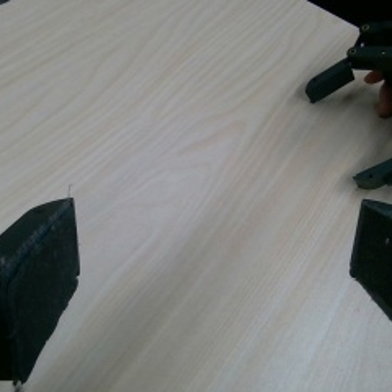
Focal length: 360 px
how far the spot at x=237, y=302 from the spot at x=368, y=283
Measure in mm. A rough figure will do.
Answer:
roughly 139 mm
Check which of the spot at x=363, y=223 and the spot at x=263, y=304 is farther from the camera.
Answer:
It would be the spot at x=263, y=304.
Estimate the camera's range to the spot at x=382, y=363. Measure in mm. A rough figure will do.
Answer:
It's 216 mm away.
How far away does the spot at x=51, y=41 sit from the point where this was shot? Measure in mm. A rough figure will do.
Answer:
314 mm.
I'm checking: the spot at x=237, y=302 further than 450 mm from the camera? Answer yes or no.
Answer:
No
